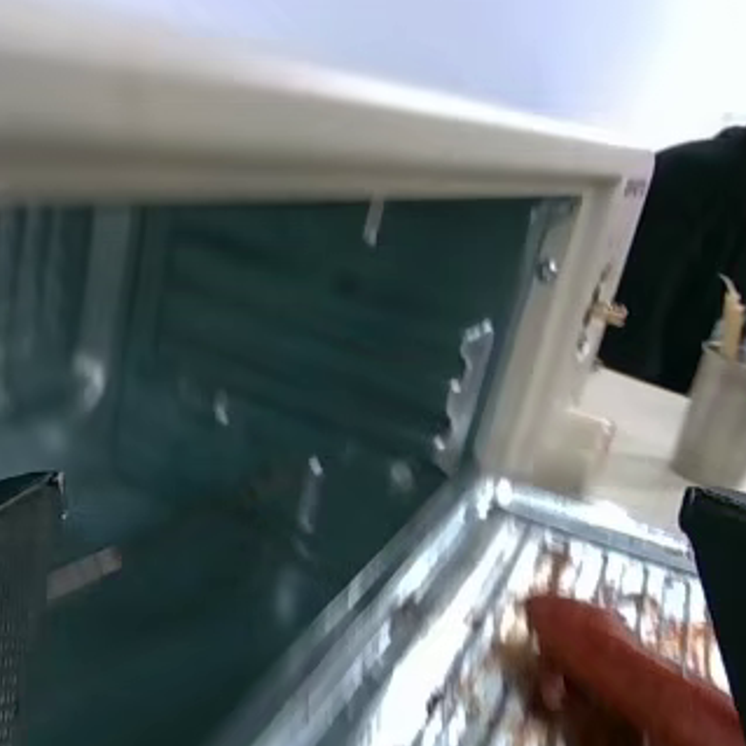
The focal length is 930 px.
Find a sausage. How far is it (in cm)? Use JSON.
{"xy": [686, 716], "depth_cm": 24.2}
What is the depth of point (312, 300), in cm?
40.1
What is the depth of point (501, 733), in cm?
24.5
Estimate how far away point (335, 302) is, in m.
0.399
